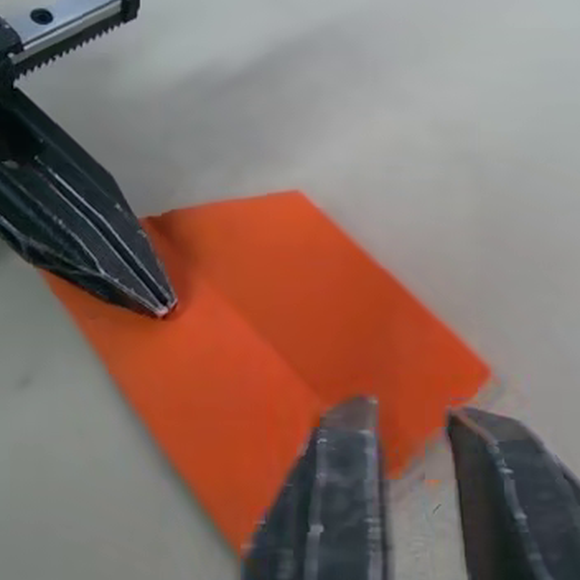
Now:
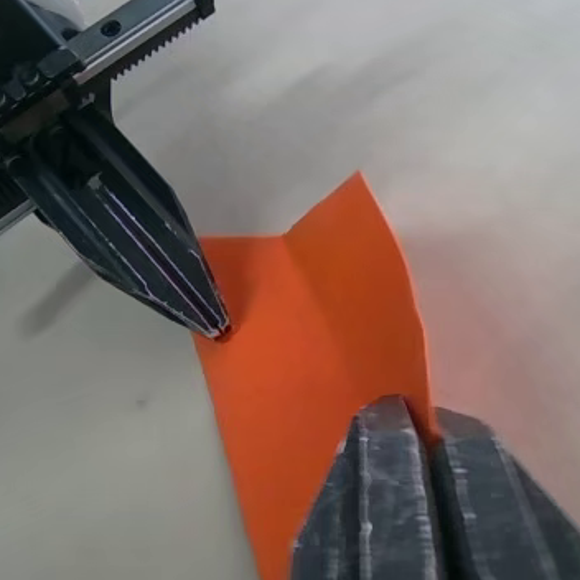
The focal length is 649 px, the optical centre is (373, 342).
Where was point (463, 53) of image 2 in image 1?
[286, 59]
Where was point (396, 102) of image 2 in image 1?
[231, 100]
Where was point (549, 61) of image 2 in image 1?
[361, 69]
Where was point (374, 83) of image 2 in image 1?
[207, 82]
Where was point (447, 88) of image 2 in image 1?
[277, 88]
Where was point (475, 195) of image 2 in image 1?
[318, 177]
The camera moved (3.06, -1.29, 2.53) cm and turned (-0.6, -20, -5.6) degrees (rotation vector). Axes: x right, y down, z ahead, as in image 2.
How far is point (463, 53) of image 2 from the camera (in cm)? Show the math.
Match in image 1: (286, 59)
Lens distortion: small
With the camera's turn undone = (286, 59) rotated by (0.6, 20, 5.6) degrees = (545, 48)
Shift in x = 545 - 463 = 82 px
Pixels from centre = 545 - 373 = 172 px
Depth = (focal length * move right - pixels from centre * move ahead) / shift = (649 * 3.06 - 172 * 2.53) / 82 = (1985.94 - 435.16) / 82 = 1550.78 / 82 = 18.9 cm
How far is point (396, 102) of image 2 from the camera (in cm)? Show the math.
Match in image 1: (231, 100)
Lens distortion: small
With the camera's turn undone = (231, 100) rotated by (0.6, 20, 5.6) degrees = (484, 93)
Shift in x = 484 - 396 = 88 px
Pixels from centre = 484 - 373 = 111 px
Depth = (focal length * move right - pixels from centre * move ahead) / shift = (649 * 3.06 - 111 * 2.53) / 88 = (1985.94 - 280.83) / 88 = 1705.11 / 88 = 19.4 cm
